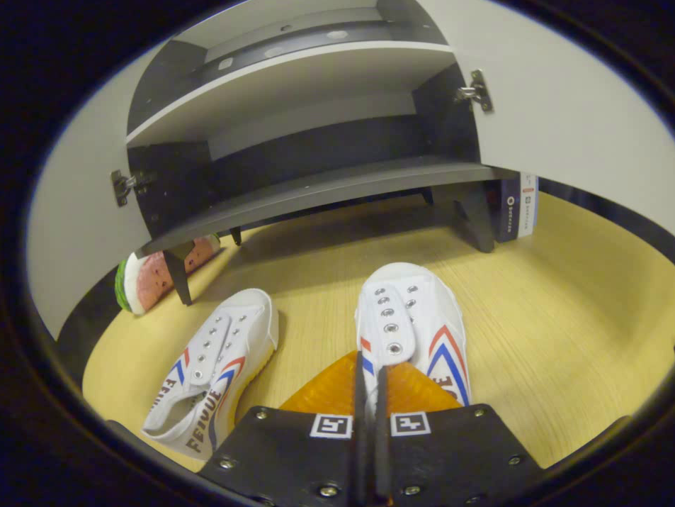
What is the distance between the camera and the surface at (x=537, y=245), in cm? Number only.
24.5
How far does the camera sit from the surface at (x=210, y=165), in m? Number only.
0.429
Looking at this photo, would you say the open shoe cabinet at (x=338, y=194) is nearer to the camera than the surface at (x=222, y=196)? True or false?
True
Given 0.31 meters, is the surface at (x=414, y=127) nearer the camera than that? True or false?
False
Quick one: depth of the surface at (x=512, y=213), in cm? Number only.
25.1
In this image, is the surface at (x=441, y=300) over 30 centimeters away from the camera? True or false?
False
